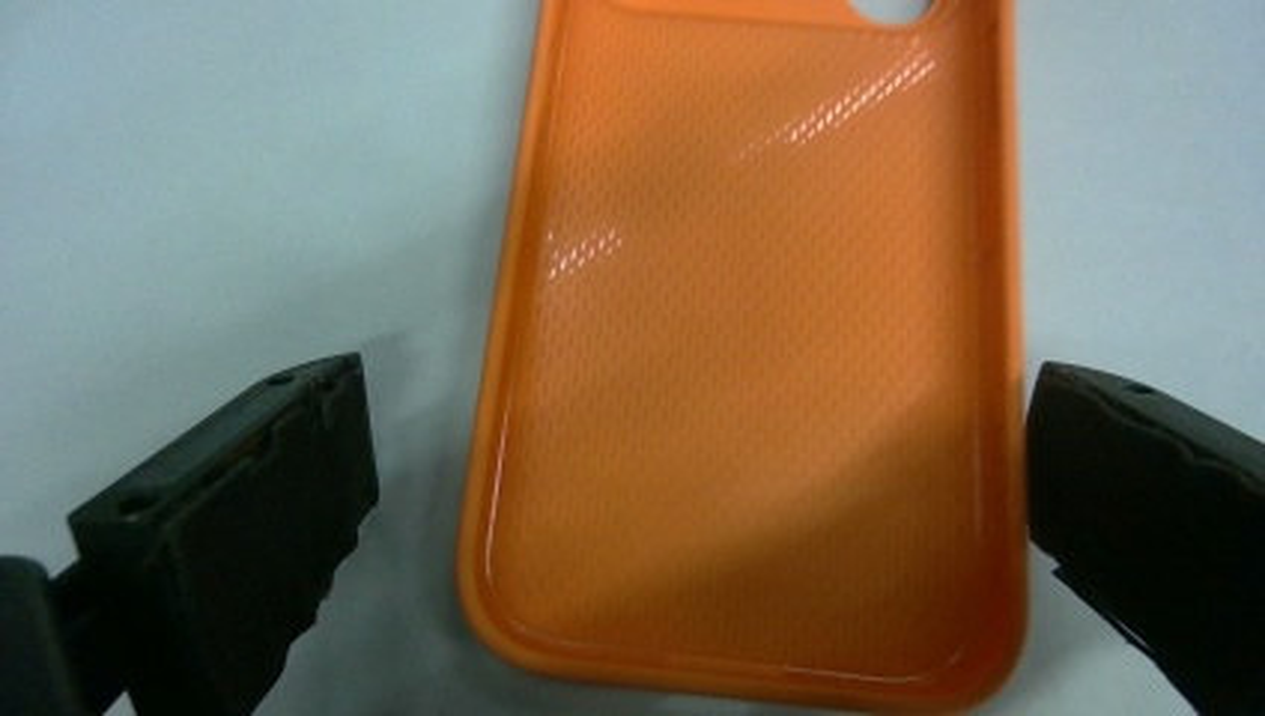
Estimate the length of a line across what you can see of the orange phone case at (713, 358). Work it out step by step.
Actual size: about 7.9 cm
Endpoints: (484, 358), (1021, 358)
Size in pixels = 1021 - 484 = 537 px
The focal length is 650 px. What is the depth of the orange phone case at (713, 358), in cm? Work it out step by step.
Depth = focal length * actual size / size in pixels = 650 * 7.9 / 537 = 9.6 cm
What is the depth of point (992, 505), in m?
0.090
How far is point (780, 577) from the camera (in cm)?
9.3
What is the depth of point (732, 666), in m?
0.089
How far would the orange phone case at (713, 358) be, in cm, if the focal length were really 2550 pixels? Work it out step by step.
Depth = focal length * actual size / size in pixels = 2550 * 7.9 / 537 = 37.5 cm
